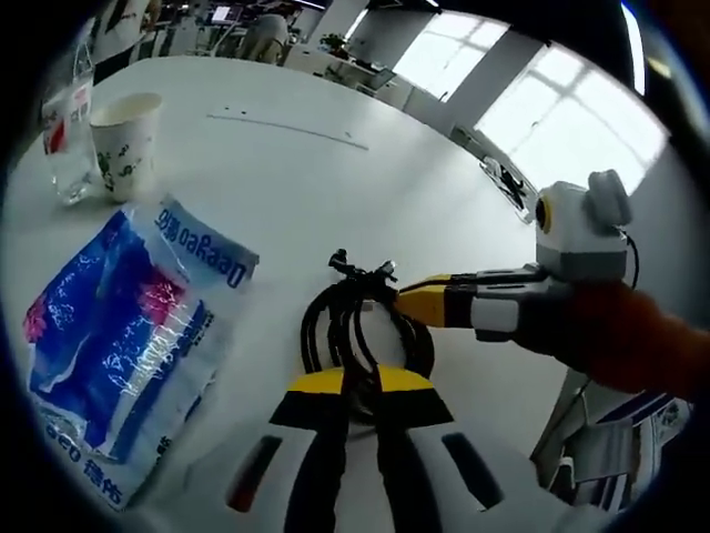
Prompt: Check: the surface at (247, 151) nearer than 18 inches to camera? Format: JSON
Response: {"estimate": true}

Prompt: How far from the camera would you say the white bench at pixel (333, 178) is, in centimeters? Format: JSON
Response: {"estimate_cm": 27.7}

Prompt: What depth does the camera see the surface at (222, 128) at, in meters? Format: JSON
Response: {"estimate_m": 0.232}

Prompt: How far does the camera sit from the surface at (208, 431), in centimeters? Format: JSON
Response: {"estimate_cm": 8.3}

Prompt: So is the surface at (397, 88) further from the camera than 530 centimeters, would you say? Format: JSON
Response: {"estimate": false}

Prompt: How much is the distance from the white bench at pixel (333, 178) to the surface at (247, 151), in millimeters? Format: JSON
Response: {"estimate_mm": 113}

